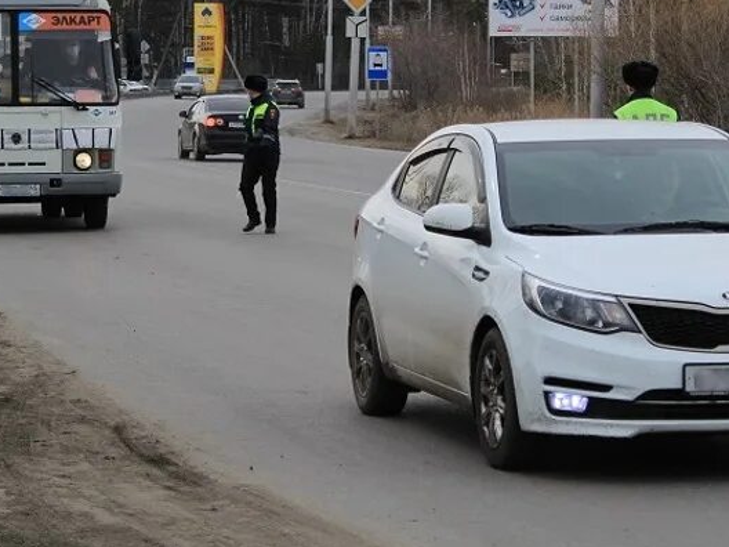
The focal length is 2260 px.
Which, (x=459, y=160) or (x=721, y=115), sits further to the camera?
(x=721, y=115)

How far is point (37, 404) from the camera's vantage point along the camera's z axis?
442 inches

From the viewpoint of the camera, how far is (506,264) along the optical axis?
9230mm

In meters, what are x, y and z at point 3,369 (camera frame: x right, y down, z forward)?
(-2.03, 0.54, 12.73)

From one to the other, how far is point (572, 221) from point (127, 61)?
16.6 m

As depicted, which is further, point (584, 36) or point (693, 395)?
point (584, 36)

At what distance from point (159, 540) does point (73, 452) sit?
2.18 m

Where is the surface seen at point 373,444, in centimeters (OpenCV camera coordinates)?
(4, 77, 1028)

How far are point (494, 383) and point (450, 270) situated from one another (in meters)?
0.70

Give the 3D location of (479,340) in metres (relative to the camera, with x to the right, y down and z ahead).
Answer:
(0.48, 0.28, 9.46)

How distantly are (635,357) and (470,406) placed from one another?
115cm

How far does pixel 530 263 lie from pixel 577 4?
62522 mm

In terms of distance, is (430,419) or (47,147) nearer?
(430,419)

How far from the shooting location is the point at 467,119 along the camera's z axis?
214ft

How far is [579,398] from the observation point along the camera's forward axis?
8785mm

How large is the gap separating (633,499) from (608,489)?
22 cm

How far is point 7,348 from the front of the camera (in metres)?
13.8

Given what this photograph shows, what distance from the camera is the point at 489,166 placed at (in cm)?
996

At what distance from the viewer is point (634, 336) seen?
344 inches

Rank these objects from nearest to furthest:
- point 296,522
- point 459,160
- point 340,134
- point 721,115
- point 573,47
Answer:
point 296,522 < point 459,160 < point 721,115 < point 573,47 < point 340,134

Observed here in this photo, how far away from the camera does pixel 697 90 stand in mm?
39663

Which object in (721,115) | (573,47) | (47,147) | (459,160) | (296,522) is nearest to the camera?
(296,522)

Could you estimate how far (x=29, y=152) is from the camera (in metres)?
25.1
